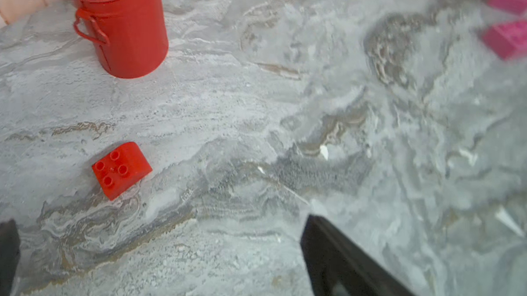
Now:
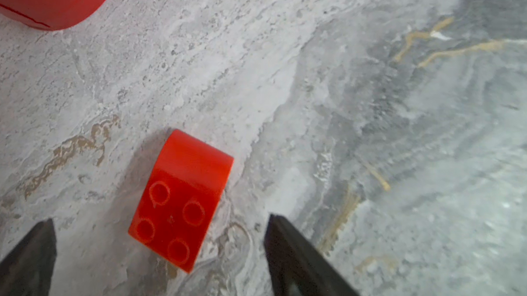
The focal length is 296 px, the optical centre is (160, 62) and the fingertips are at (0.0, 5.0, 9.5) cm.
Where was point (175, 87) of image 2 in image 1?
[147, 127]
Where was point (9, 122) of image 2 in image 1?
[67, 99]
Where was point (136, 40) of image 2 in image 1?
[143, 99]
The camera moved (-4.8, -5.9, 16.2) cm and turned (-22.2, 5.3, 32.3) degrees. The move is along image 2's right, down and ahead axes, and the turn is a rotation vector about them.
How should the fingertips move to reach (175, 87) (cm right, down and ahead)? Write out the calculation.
Match in image 1: (147, 127)
Lens distortion: small, but non-square pixels can throw off triangulation
Depth ≈ 15.5 cm
Right of the camera = (x − centre x) × depth ÷ focal length = (175 − 160) × 15.5 ÷ 296 = 0.8 cm
Down from the camera = (y − centre y) × depth ÷ focal length = (87 − 62) × 15.5 ÷ 296 = 1.3 cm
Offset = (right, down, depth) − fingertips = (0.8, 1.3, 15.5) − (0.0, 5.0, 9.5) = (0.8, -3.7, 6.0) cm
Between the fingers? no
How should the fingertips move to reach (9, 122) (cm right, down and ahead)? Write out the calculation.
Match in image 1: (67, 99)
Lens distortion: small
Without the rotation = (67, 99) rotated by (22.2, -5.3, -32.3) degrees = (41, 42)
Disparity in y = 42 − 122 = -80 px
Pixels from centre = 42 − 62 = -20 px
Depth = (focal length × move down − pixels from centre × move ahead) ÷ disparity = (296 × (-5.9) − (-20) × 16.2) ÷ (-80) = (-1746.4 − (-324)) ÷ (-80) = -1422.4 ÷ (-80) = 17.8 cm
Right of the camera ≈ -9.0 cm
Down from the camera ≈ 3.4 cm
Offset = (right, down, depth) − fingertips = (-9.0, 3.4, 17.8) − (0.0, 5.0, 9.5) = (-9.0, -1.6, 8.3) cm
Between the fingers? no
